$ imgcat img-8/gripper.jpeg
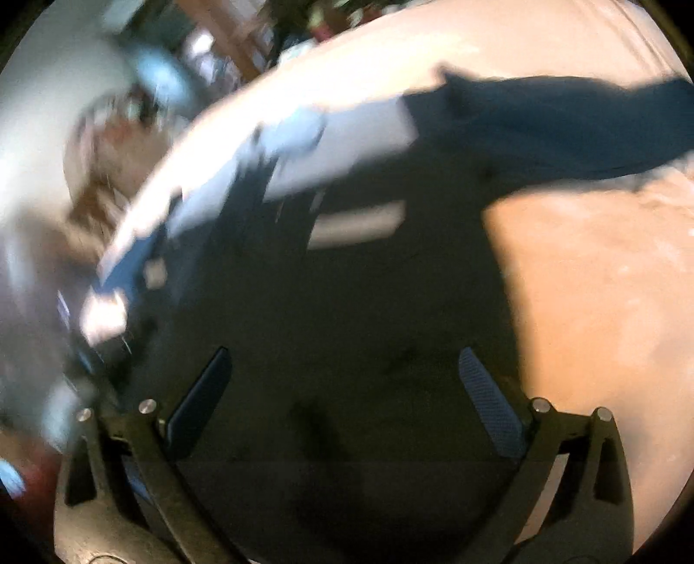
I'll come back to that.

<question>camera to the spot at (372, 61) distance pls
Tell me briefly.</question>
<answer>Close to 45.6 cm.</answer>
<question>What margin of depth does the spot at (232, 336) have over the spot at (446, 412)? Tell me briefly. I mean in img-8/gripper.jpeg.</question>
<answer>Looks like 10.3 cm.</answer>
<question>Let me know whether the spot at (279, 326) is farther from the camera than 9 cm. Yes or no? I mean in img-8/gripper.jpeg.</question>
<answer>Yes</answer>
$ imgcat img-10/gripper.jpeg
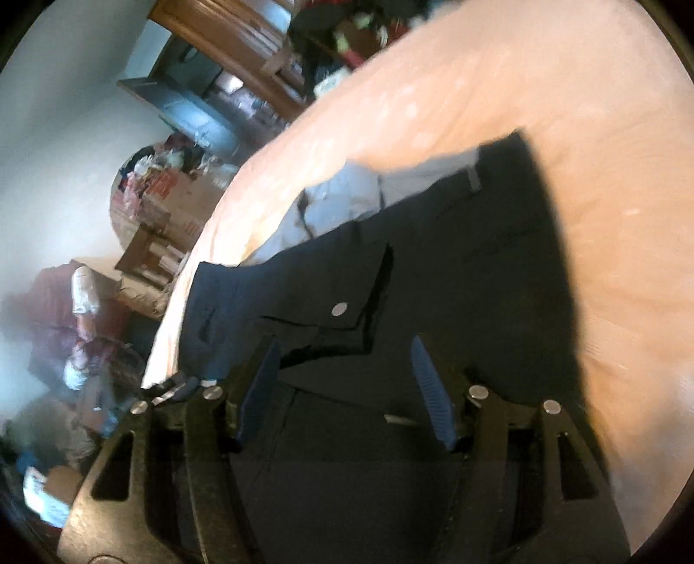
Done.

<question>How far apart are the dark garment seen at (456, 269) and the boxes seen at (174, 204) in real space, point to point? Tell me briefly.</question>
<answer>191.5 cm</answer>
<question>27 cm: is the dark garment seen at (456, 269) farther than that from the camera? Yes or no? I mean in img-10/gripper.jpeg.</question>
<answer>No</answer>
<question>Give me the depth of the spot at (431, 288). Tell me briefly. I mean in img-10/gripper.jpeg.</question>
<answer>Maybe 19.1 cm.</answer>
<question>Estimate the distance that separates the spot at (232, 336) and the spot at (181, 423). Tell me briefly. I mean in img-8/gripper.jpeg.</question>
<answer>About 18.5 cm.</answer>
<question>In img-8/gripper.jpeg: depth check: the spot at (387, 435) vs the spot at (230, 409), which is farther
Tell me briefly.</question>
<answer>the spot at (230, 409)</answer>
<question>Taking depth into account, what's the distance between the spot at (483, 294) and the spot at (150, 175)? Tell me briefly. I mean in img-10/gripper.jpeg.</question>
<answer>Just about 212.0 cm.</answer>
